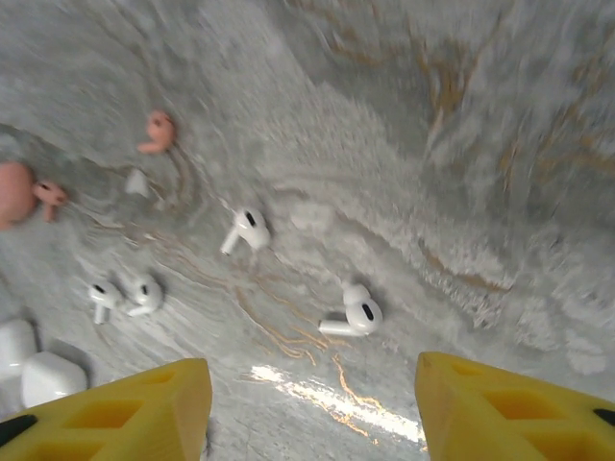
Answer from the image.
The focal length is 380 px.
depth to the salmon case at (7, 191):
29.3 centimetres
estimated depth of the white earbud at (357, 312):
16.2 centimetres
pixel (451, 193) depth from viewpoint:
15.8 centimetres
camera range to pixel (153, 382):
7.7 centimetres
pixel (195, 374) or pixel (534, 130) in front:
pixel (195, 374)
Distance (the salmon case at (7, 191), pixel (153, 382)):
30.5 centimetres
